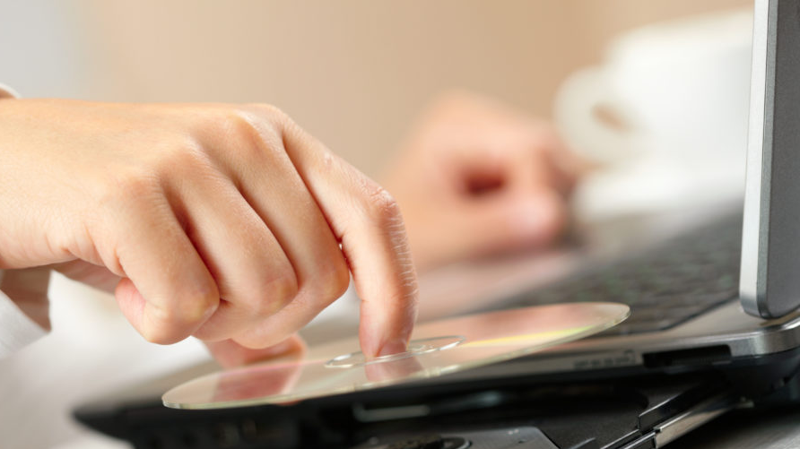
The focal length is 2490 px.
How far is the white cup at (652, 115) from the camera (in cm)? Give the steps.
Endpoints: (655, 24), (655, 212)
Real size: about 11.2 cm
Size in pixels = 212 - 24 = 188 px
Depth = focal length * real size / size in pixels = 2490 * 11.2 / 188 = 148.3 cm
